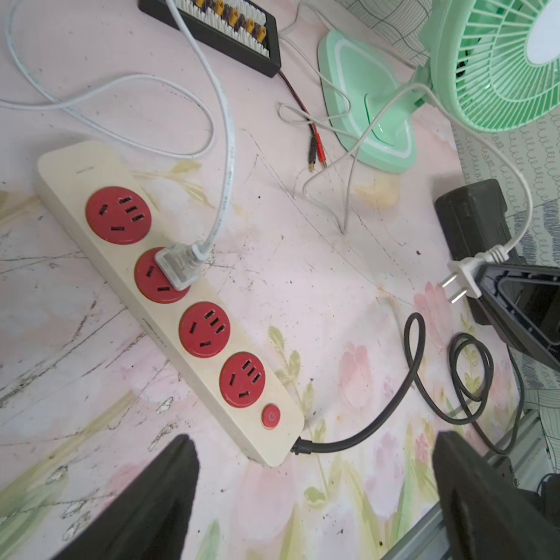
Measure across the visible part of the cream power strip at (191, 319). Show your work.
Actual size ≈ 25.0 cm
Edges: (57, 149), (291, 446)
Size in pixels = sqrt((291 - 57)^2 + (446 - 149)^2) = 378 px
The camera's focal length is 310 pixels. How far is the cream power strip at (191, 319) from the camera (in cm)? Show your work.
Distance = focal length * actual size / size in pixels = 310 * 25.0 / 378 = 20.5 cm
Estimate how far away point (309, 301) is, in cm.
33.2
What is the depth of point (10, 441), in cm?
17.1
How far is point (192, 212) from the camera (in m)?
0.271
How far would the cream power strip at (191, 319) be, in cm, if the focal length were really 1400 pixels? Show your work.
Distance = focal length * actual size / size in pixels = 1400 * 25.0 / 378 = 92.6 cm
